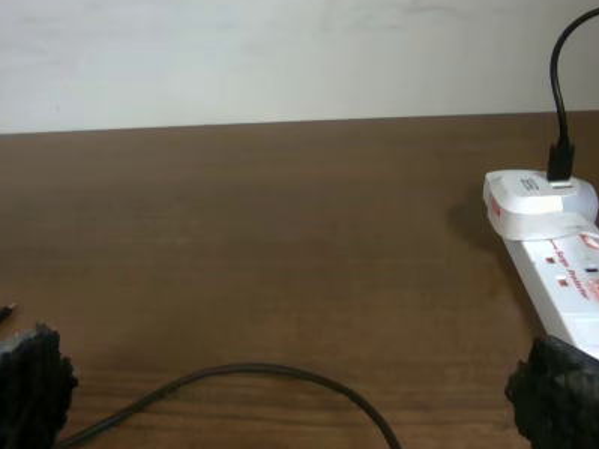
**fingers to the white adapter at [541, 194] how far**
approx. 30.5 centimetres

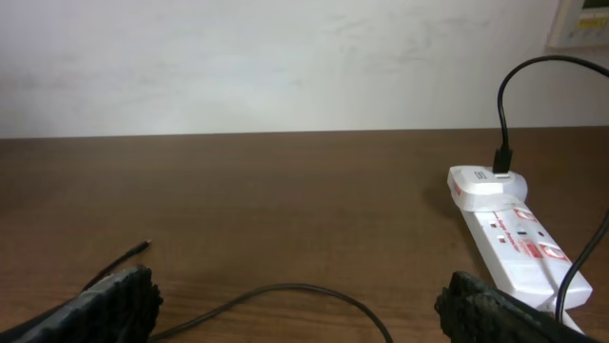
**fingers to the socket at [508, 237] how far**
approx. 29.3 centimetres

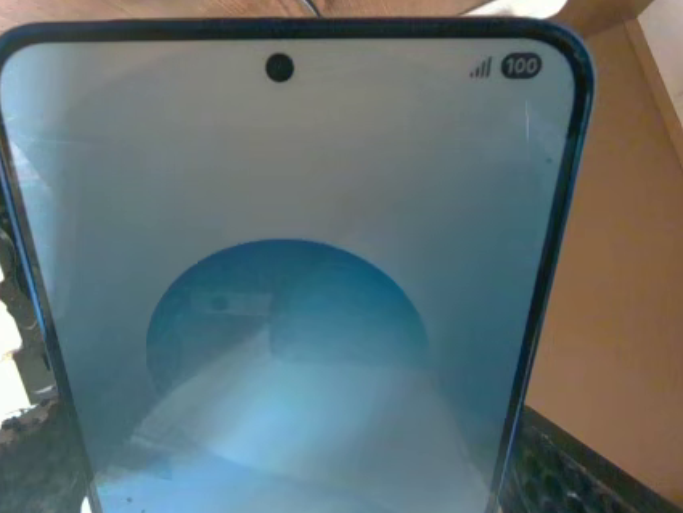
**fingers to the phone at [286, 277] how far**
approx. 3.6 centimetres

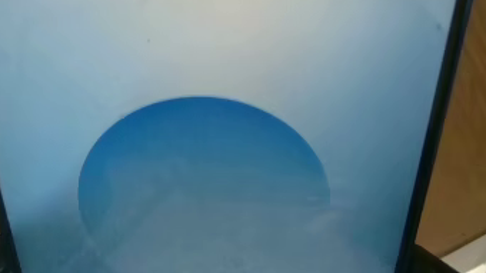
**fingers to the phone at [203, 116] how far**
approx. 3.9 centimetres

